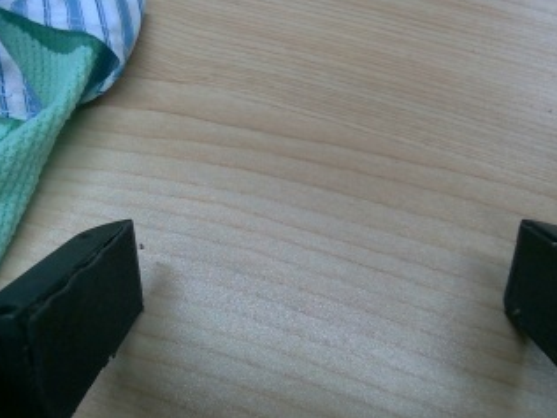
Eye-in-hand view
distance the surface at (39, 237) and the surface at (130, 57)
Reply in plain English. Looks like 70 millimeters.
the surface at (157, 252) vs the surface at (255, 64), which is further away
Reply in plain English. Looks like the surface at (255, 64).
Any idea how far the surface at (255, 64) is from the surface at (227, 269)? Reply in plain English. Estimated: 74 millimeters.
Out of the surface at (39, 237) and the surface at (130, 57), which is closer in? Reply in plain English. The closer one is the surface at (39, 237).
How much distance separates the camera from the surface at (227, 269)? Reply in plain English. Its depth is about 99 millimeters.
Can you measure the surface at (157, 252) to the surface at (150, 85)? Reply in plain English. 61 millimeters
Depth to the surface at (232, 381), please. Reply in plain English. Approximately 87 millimeters.
